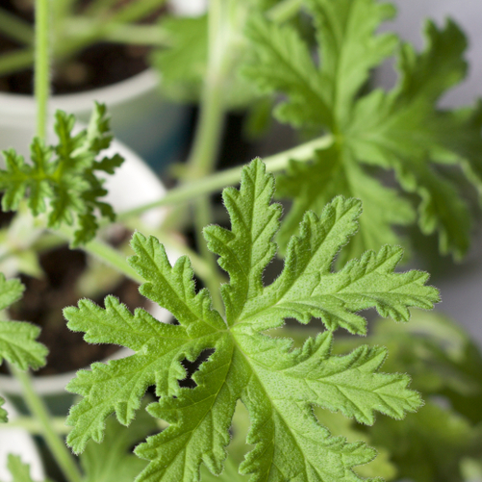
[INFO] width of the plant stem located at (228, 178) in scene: 3mm
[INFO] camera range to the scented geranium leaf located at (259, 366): 238mm
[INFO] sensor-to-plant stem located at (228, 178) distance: 282mm
